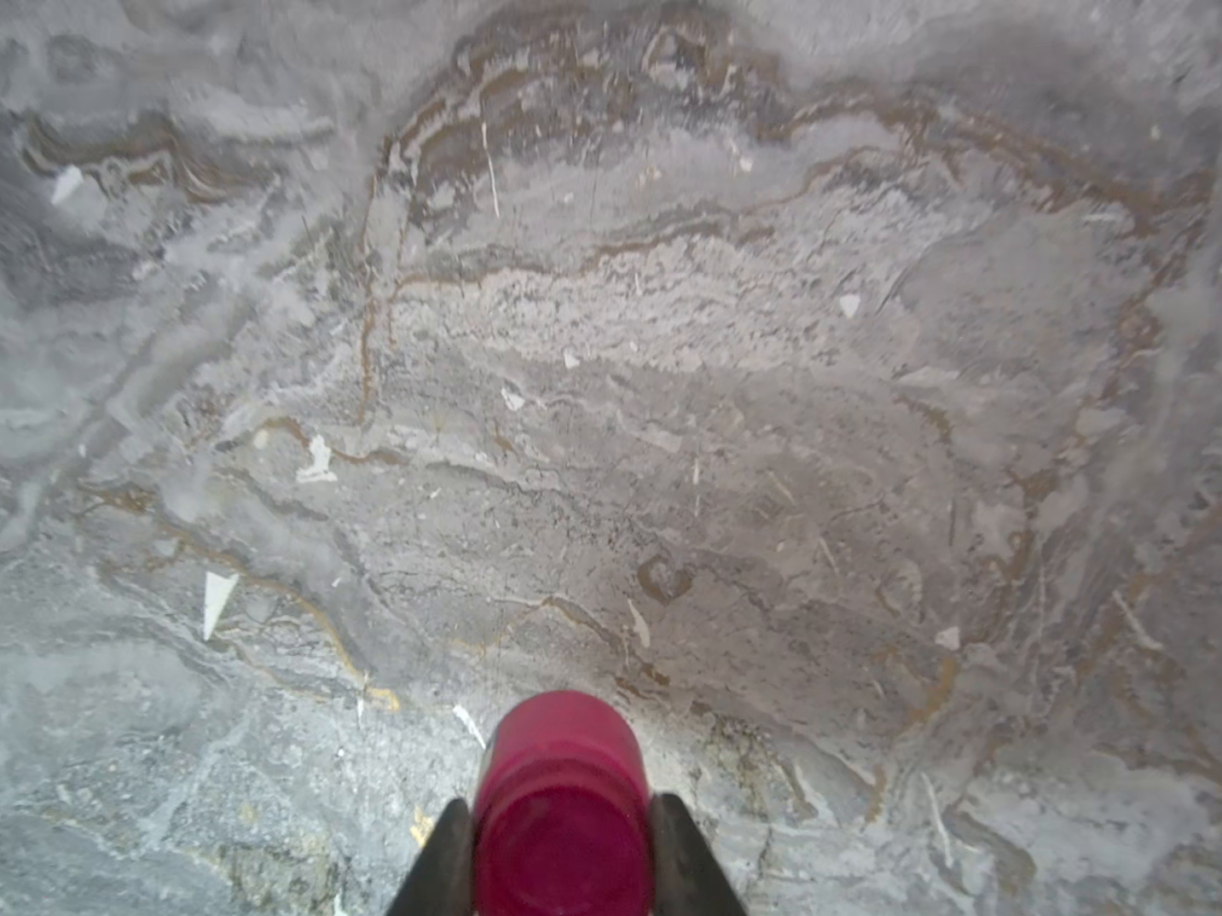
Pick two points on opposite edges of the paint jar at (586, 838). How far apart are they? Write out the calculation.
Actual size ~ 2.5 cm
Endpoints: (476, 842), (648, 837)
Size in the image = sqrt((648 - 476)**2 + (842 - 837)**2) = 172 px
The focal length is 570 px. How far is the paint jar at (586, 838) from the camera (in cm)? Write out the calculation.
Distance from the camera = focal length * actual size / size in the image = 570 * 2.5 / 172 = 8.3 cm
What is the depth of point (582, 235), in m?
0.16
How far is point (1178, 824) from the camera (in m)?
0.14
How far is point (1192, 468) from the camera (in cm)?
14.4
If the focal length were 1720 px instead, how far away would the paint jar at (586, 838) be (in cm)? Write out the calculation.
Distance from the camera = focal length * actual size / size in the image = 1720 * 2.5 / 172 = 25.0 cm
